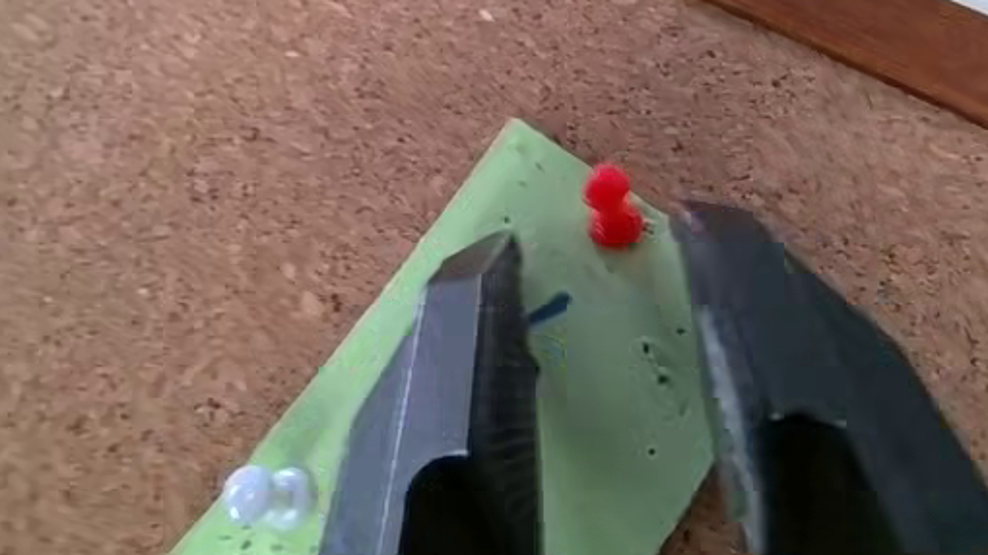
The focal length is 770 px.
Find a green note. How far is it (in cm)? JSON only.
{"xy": [624, 424], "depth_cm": 10.8}
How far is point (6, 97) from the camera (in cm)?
14.4
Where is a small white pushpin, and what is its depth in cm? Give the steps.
Location: (257, 493)
Endpoints: (222, 495), (315, 500)
Size in the image = √((315 - 222)² + (500 - 495)²) = 93 px
True size ≈ 1.4 cm
Depth = focal length × true size / size in the image = 770 × 1.4 / 93 = 11.6 cm
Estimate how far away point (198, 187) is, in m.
0.131
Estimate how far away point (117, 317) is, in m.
0.122
